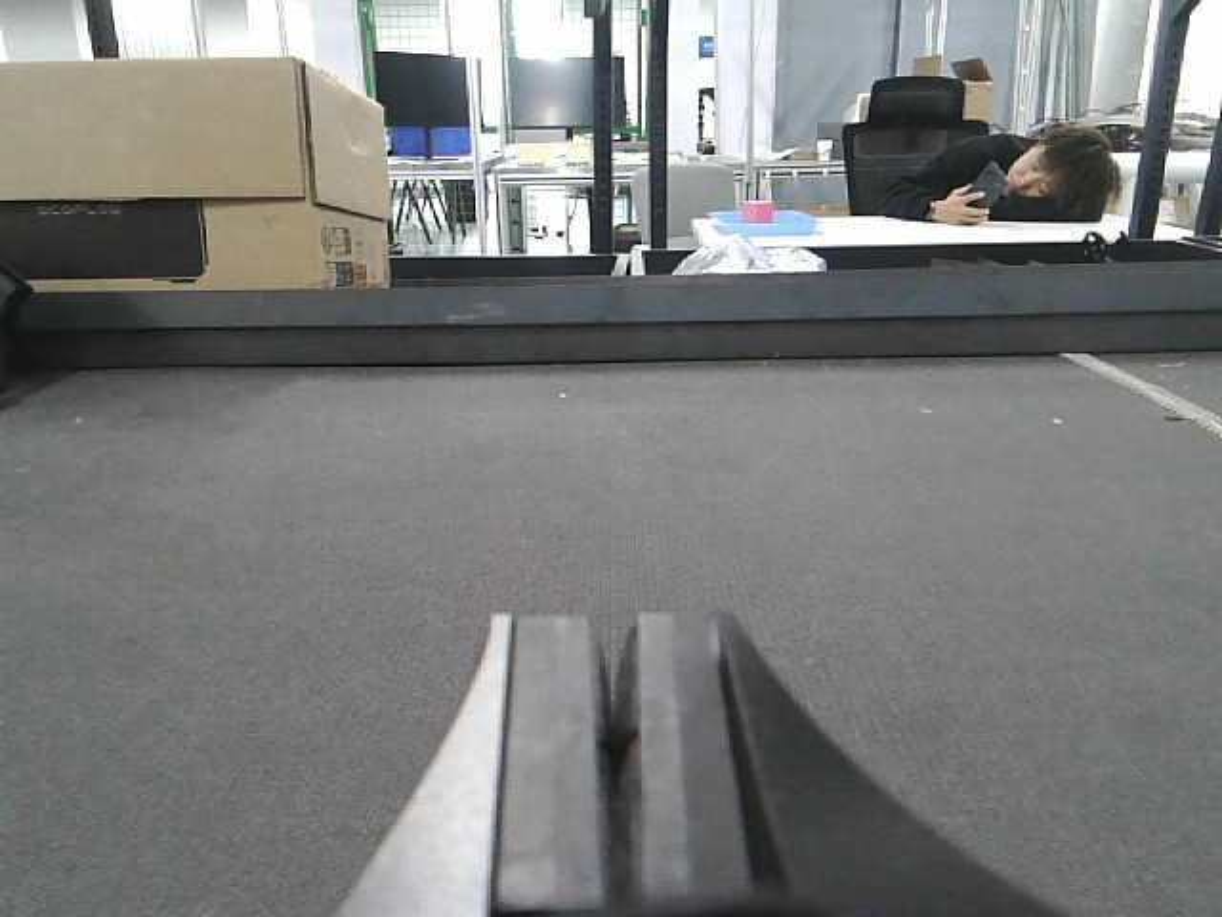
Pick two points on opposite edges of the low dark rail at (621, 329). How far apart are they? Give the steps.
True size: about 7.8 cm
Edge pixels: (621, 280), (622, 362)
Size in pixels = sqrt((622 - 621)^2 + (362 - 280)^2) = 82 px
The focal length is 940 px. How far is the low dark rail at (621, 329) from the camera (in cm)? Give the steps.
Distance = focal length * true size / size in pixels = 940 * 7.8 / 82 = 89.4 cm
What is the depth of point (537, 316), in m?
0.893
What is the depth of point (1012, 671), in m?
0.402
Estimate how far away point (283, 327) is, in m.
0.906
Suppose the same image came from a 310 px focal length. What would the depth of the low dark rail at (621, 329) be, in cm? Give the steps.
Distance = focal length * true size / size in pixels = 310 * 7.8 / 82 = 29.5 cm
